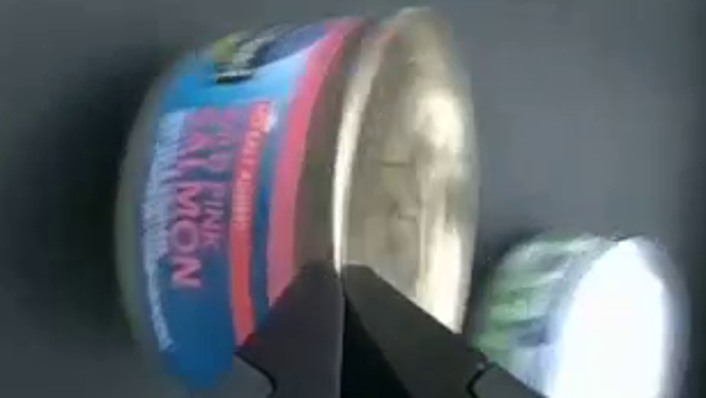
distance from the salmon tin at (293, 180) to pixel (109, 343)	7.2 cm
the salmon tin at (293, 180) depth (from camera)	12.3 cm
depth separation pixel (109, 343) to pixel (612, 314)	9.7 cm
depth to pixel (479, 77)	25.4 cm
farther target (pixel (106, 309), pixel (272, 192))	pixel (106, 309)
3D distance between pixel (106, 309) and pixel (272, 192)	6.4 cm
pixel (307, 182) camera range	12.2 cm
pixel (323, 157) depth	12.2 cm
